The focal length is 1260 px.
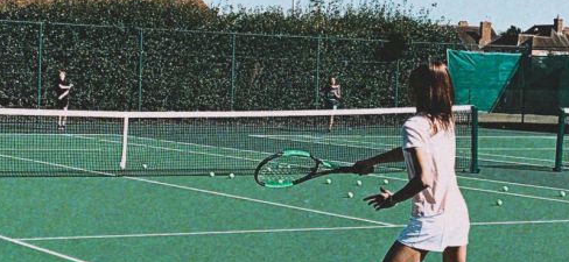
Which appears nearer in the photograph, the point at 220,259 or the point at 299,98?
the point at 220,259

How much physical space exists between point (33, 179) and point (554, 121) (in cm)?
2770

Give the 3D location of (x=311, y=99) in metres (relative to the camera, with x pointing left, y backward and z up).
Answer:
(-0.71, -32.90, 0.82)

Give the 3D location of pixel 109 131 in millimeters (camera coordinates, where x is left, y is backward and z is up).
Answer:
(3940, -28333, 0)

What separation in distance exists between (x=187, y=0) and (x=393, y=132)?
9807mm

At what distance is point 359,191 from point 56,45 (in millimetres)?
15170

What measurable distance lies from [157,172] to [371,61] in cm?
1722

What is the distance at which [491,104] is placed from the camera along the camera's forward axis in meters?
35.0

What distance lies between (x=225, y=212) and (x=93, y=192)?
2322mm

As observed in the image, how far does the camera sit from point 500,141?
2845 cm

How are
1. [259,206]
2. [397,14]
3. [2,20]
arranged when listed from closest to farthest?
1. [259,206]
2. [2,20]
3. [397,14]

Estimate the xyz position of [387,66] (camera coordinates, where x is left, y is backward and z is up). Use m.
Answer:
(-2.81, -34.59, 1.75)

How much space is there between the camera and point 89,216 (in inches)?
494

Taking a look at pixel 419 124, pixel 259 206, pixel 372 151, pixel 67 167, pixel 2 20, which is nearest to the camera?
pixel 419 124

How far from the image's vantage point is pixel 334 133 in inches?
1204

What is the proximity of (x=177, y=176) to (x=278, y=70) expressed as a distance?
15.5 meters

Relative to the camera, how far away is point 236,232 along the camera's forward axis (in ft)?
38.1

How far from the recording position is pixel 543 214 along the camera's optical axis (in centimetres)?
1365

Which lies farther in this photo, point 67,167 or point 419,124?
point 67,167

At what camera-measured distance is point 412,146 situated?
5967 millimetres

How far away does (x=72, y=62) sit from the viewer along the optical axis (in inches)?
1168

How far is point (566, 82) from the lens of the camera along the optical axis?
36582 mm

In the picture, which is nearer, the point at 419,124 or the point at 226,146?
the point at 419,124
